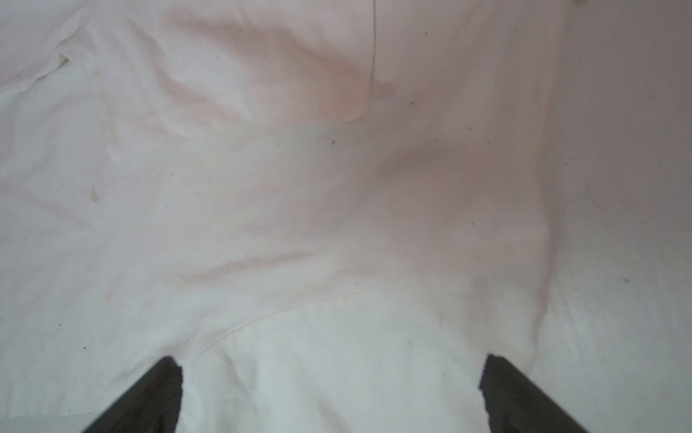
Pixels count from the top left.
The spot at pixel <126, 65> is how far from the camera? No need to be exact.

The depth is 0.20 m.

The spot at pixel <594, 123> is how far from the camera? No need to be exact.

The depth is 0.14 m.

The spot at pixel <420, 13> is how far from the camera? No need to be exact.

The depth is 0.15 m.

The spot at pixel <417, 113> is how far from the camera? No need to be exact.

The depth is 0.16 m.

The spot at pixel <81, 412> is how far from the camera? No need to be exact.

The depth is 0.25 m.

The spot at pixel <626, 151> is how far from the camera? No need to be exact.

The depth is 0.14 m.

